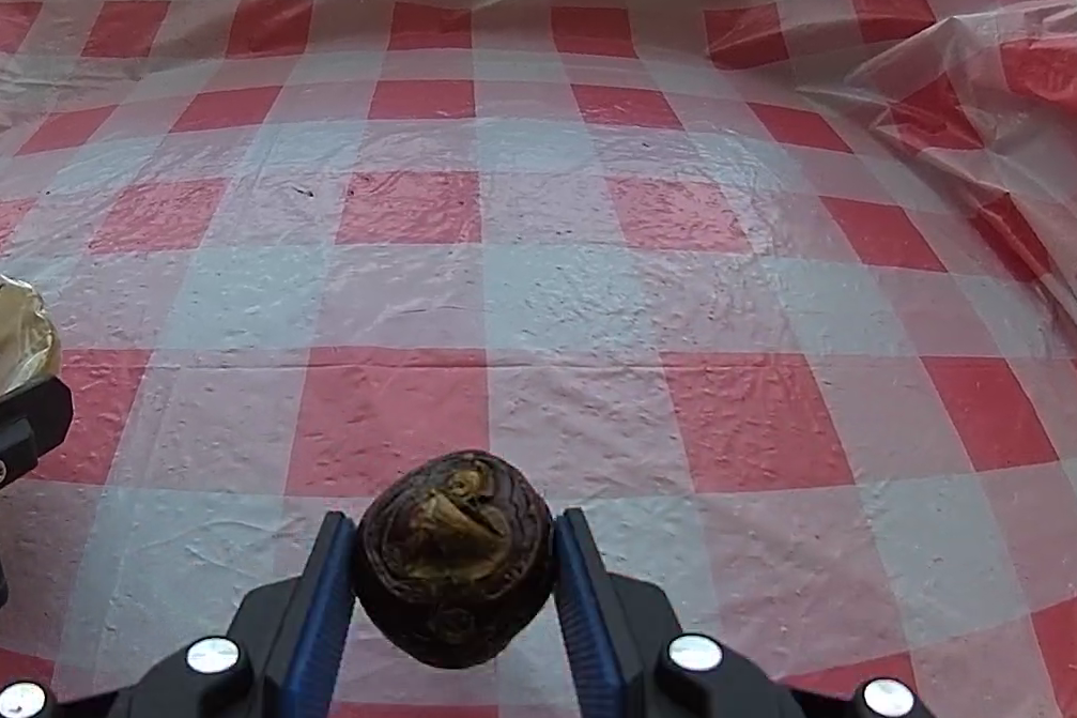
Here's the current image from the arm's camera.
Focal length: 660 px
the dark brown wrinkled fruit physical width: 1.5 in
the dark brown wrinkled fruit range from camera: 4.1 in
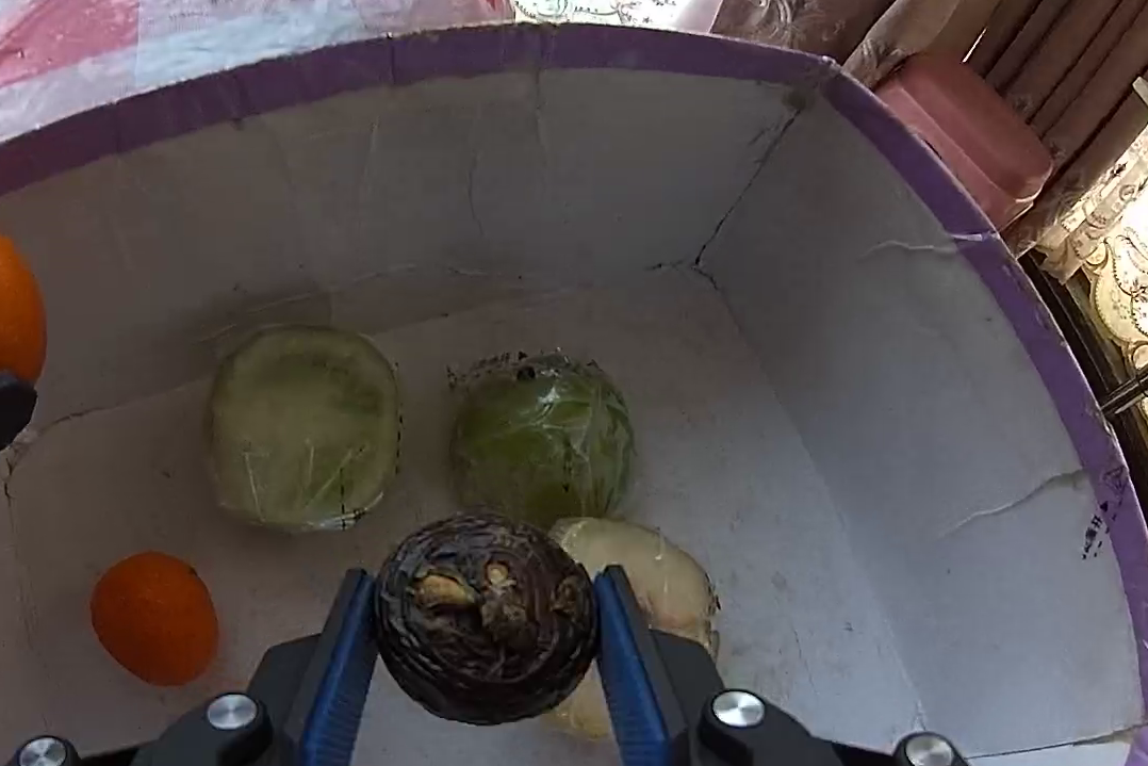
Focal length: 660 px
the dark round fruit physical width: 1.5 in
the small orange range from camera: 5.9 in
